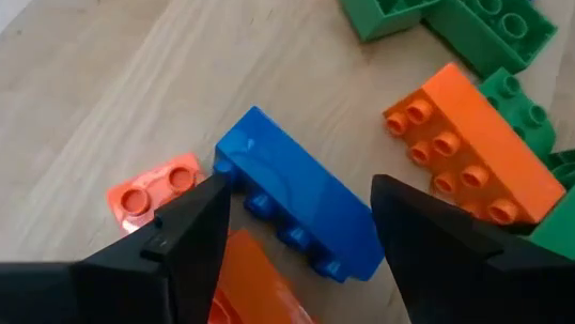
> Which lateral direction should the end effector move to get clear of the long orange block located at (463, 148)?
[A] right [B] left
[B]
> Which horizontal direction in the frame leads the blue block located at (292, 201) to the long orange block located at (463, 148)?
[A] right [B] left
[A]
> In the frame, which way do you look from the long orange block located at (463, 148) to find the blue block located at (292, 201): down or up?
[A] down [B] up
[A]
